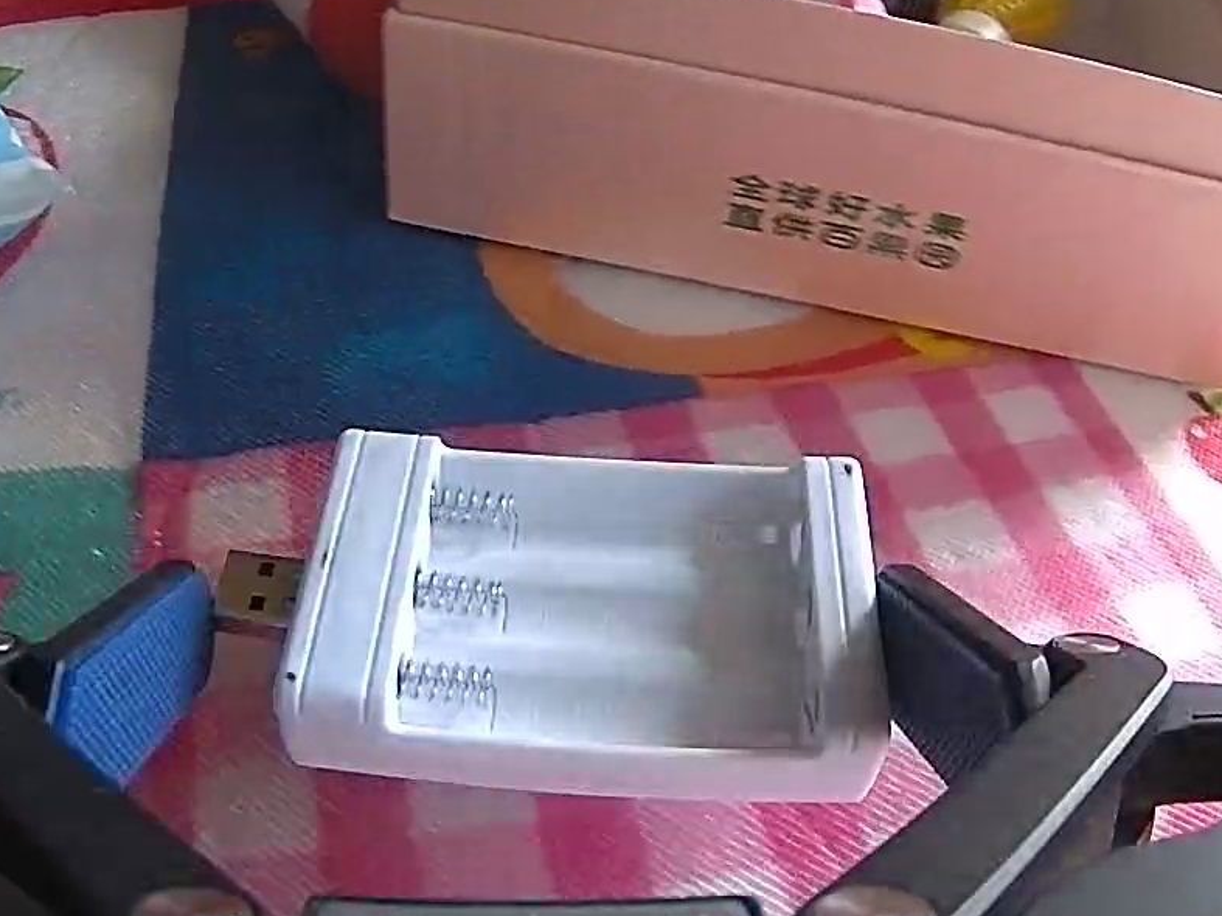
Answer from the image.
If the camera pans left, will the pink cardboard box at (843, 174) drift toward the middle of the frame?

No

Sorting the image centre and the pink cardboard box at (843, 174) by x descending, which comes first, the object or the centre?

The object

